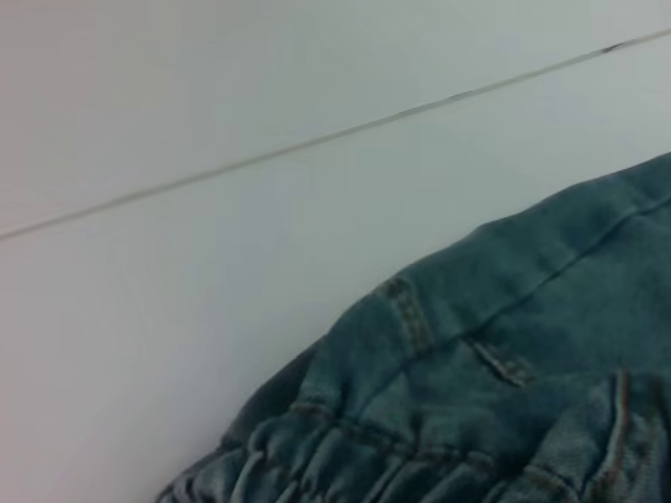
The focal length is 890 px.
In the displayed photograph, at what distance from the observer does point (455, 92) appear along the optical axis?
0.451 meters

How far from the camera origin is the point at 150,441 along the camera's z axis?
277mm

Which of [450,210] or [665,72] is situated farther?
[665,72]

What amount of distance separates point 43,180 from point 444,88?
0.660 feet

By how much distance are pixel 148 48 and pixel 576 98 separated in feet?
0.739

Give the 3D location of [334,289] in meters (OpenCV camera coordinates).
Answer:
(0.000, 0.014, 0.332)

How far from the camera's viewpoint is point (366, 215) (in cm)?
36.8

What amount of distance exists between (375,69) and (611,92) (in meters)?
0.122

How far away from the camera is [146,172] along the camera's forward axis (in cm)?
38.6

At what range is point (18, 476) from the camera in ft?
0.872

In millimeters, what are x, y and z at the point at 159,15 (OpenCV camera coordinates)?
(-100, -134, 507)

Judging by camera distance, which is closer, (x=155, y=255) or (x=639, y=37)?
(x=155, y=255)

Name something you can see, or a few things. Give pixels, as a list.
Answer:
- gathered waist (371, 473)

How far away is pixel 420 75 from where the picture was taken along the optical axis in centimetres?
46.4

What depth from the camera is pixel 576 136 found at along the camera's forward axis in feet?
1.382

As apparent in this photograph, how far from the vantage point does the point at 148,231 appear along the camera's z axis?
1.162ft

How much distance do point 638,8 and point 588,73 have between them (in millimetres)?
101

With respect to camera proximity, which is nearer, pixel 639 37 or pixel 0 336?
pixel 0 336
